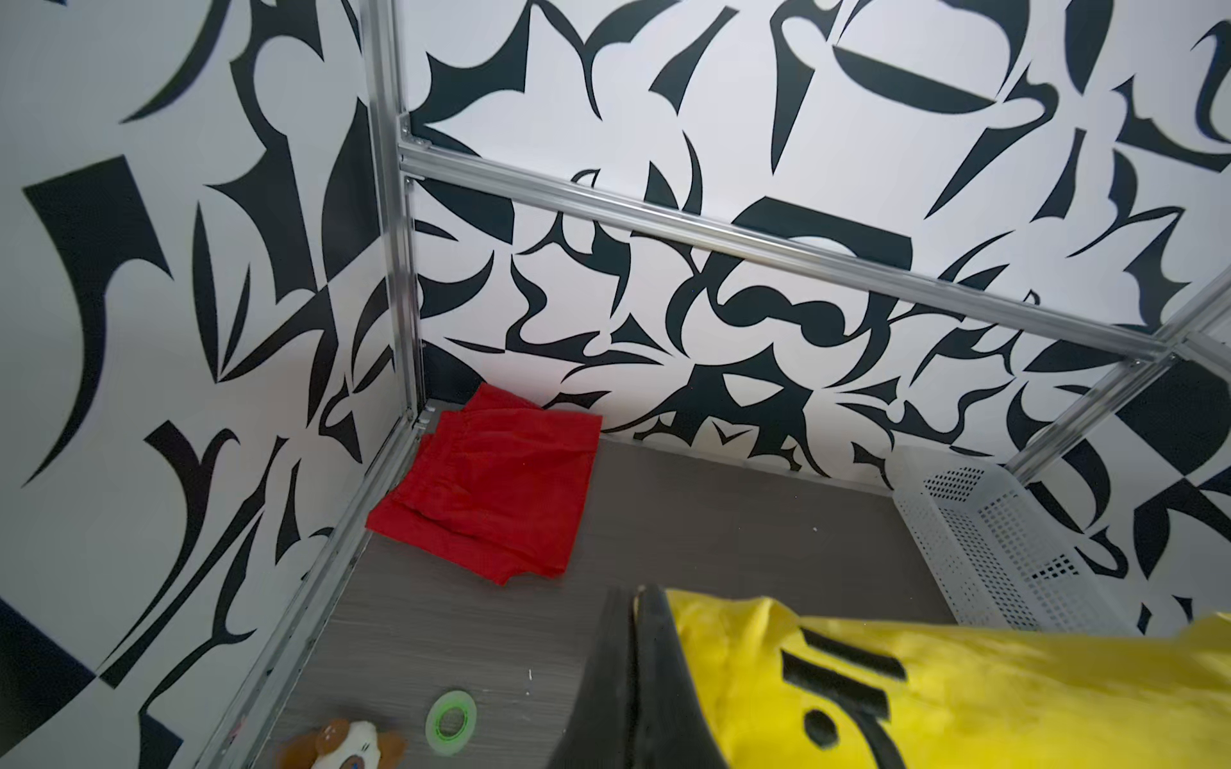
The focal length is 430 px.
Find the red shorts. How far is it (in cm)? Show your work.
Location: (492, 492)
Edge pixels: (414, 460), (583, 511)
Size in pixels = sqrt((583 - 414)^2 + (511 - 460)^2) = 177 px
True size: about 26.2 cm
Depth = focal length * true size / size in pixels = 430 * 26.2 / 177 = 63.6 cm
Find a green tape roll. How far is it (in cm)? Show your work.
Location: (451, 719)
Edge pixels: (426, 721), (476, 724)
Size in pixels = sqrt((476 - 426)^2 + (724 - 721)^2) = 50 px
True size: about 5.2 cm
Depth = focal length * true size / size in pixels = 430 * 5.2 / 50 = 44.7 cm
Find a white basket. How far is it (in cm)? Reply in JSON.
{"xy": [986, 532], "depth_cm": 87.3}
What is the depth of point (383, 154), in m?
0.55
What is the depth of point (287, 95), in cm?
38.8
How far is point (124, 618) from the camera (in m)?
0.33
